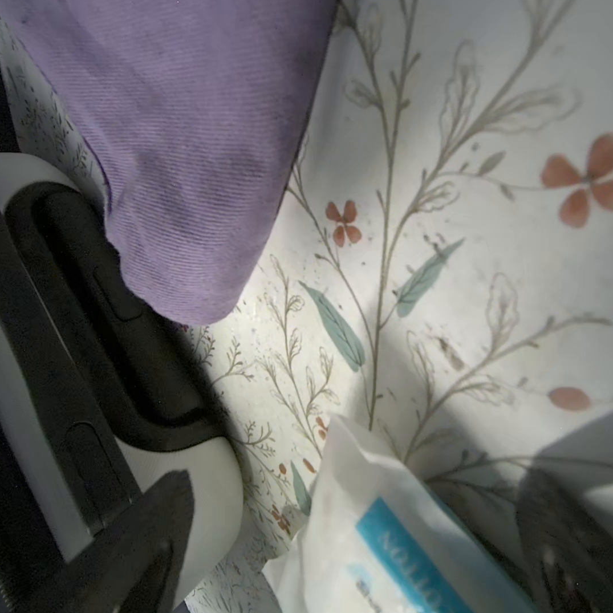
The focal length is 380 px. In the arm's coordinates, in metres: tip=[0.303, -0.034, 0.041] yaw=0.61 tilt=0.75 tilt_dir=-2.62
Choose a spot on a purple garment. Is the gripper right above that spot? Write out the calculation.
Purple garment: pixel (173, 37)
Going straight down, the gripper lands at: (366, 481)
Gap right in the picture ≈ -0.079 m
Gap up in the picture ≈ 0.098 m
Picture right, in the arm's axes = (cos(yaw), sin(yaw)) = (cos(0.61), sin(0.61)) = (0.820, 0.573)
Picture up, in the arm's axes = (-sin(yaw), cos(yaw)) = (-0.573, 0.820)
Move = gap right × picture right + gap up × picture up = -0.079 × (0.820, 0.573) + 0.098 × (-0.573, 0.820) = (-0.121, 0.035) m
Goal = tip + move = (0.303, -0.034) + (-0.121, 0.035) = (0.182, 0.001) m
Length of the move = √((-0.121)² + 0.035²) = 0.126 m
Lined up (within 0.02 m)? 0.126 ≥ 0.02, so no
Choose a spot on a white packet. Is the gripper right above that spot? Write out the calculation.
White packet: pixel (382, 562)
Going straight down, the gripper lands at: (366, 481)
Gap right in the picture ≈ 0.009 m
Gap up in the picture ≈ -0.015 m
Picture right, in the arm's axes = (cos(yaw), sin(yaw)) = (cos(0.61), sin(0.61)) = (0.820, 0.573)
Picture up, in the arm's axes = (-sin(yaw), cos(yaw)) = (-0.573, 0.820)
Move = gap right × picture right + gap up × picture up = 0.009 × (0.820, 0.573) + (-0.015) × (-0.573, 0.820) = (0.016, -0.007) m
Goal = tip + move = (0.303, -0.034) + (0.016, -0.007) = (0.319, -0.041) m
Length of the move = √(0.016² + (-0.007)²) = 0.017 m
Lined up (within 0.02 m)? 0.017 < 0.02, so yes
